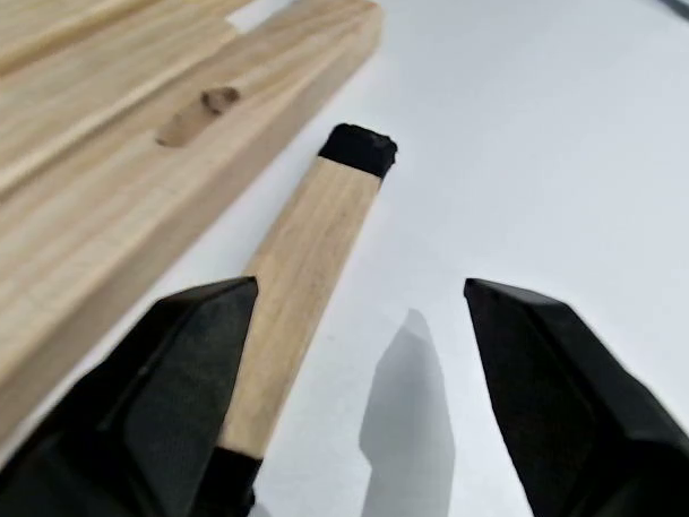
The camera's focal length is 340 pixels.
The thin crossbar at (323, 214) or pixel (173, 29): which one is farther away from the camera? Pixel (173, 29)
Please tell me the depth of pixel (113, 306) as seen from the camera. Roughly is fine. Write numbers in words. Ten centimetres
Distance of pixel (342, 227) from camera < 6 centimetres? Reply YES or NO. NO
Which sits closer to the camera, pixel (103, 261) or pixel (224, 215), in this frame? Pixel (103, 261)
